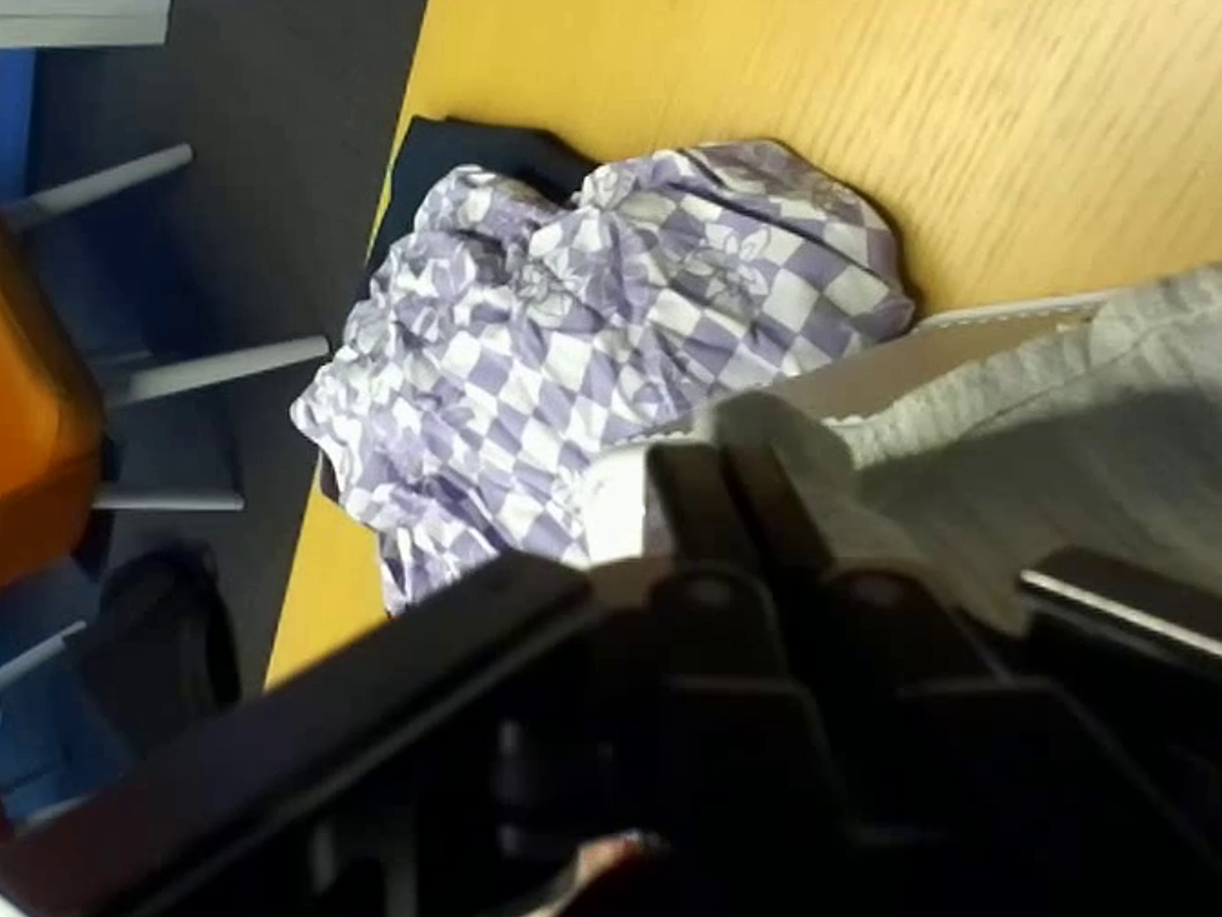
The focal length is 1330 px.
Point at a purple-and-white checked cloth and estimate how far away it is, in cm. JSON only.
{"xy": [557, 321], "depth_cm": 43.6}
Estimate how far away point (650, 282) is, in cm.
43.0
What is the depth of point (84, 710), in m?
2.90
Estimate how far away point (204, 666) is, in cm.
247.2
